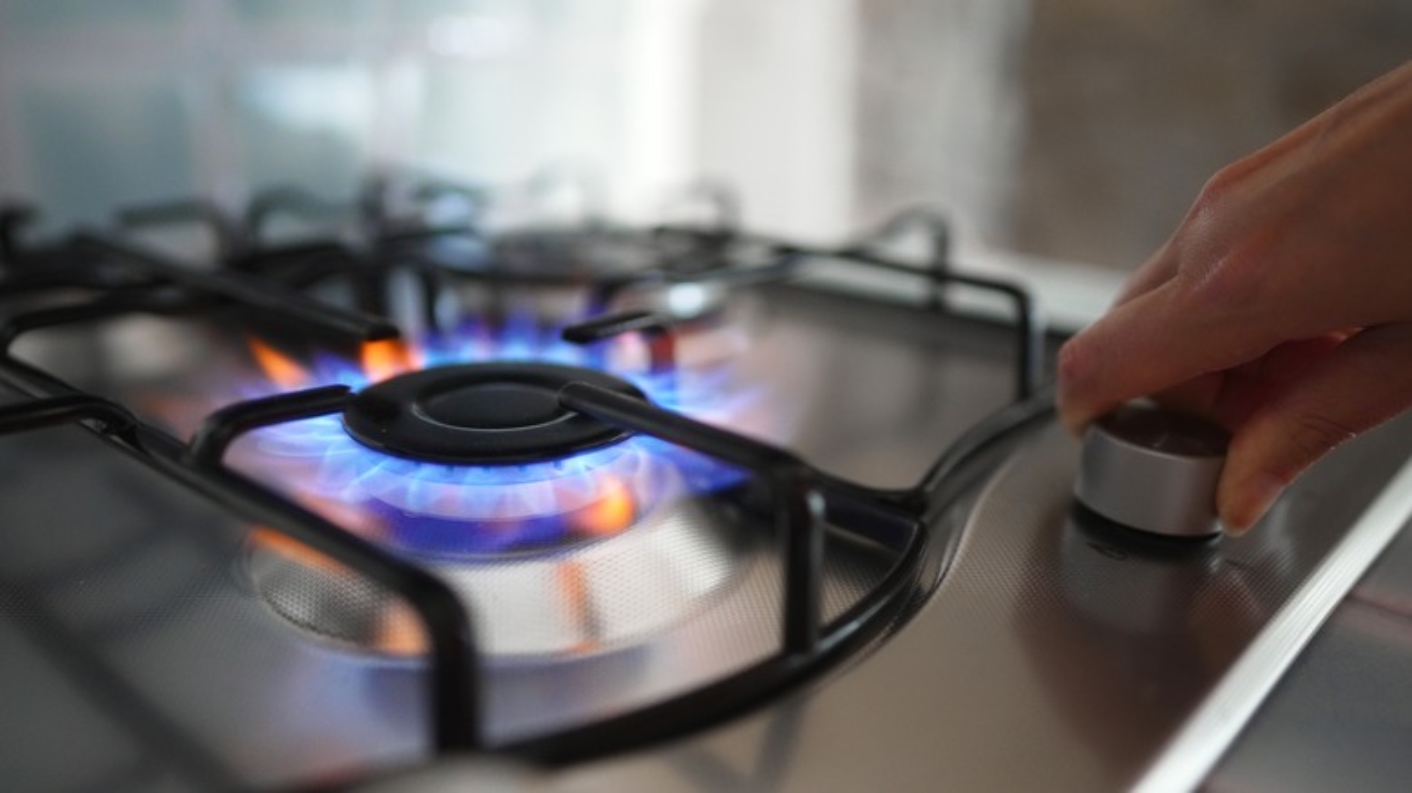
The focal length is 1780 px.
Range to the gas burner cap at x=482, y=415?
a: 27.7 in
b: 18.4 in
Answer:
b
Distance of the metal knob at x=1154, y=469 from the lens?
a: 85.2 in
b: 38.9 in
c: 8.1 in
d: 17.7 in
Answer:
d
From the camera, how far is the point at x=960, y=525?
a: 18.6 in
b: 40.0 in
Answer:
a
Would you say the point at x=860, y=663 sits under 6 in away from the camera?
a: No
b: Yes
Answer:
a
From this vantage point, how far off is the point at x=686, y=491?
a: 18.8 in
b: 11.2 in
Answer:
a
